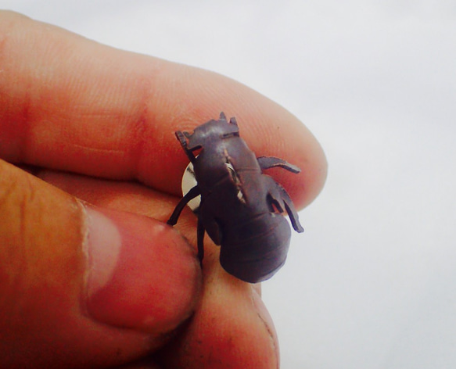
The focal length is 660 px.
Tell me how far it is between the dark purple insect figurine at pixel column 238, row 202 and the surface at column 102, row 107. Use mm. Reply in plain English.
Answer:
Between the dark purple insect figurine at pixel column 238, row 202 and the surface at column 102, row 107, the distance is 35 mm.
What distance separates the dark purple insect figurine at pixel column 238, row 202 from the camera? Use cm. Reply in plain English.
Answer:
The camera sees the dark purple insect figurine at pixel column 238, row 202 at a depth of 8.6 cm.
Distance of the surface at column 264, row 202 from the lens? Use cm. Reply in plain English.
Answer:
From the lens, the surface at column 264, row 202 is about 8.8 cm away.
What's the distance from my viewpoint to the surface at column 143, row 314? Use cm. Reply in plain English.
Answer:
Measured from the camera, the surface at column 143, row 314 is 8.4 cm away.
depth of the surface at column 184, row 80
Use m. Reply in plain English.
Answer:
The surface at column 184, row 80 has a depth from the camera of 0.109 m.
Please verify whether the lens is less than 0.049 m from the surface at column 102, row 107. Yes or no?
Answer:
No
